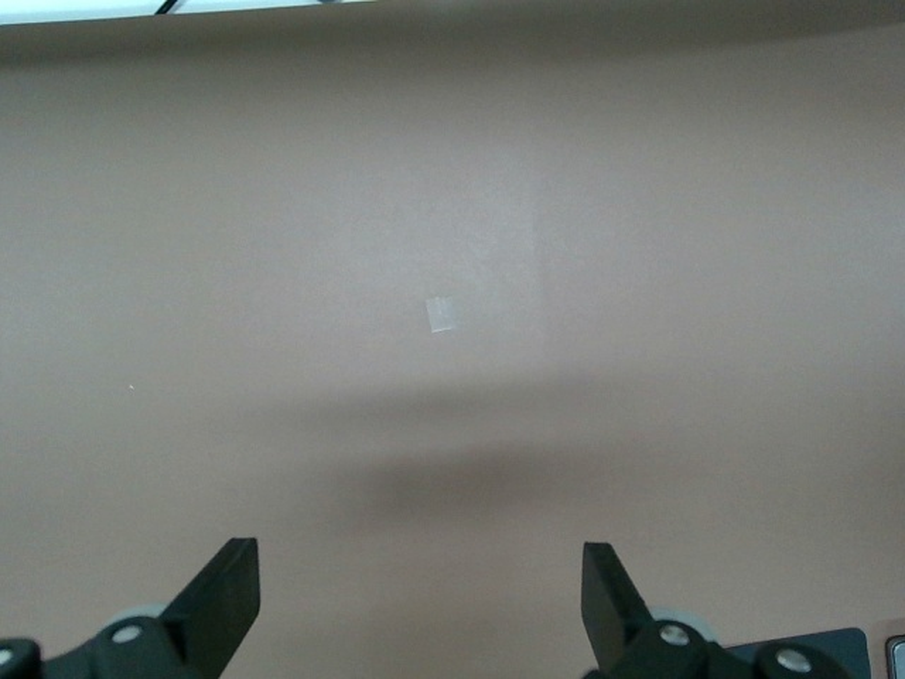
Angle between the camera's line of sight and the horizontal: 87 deg
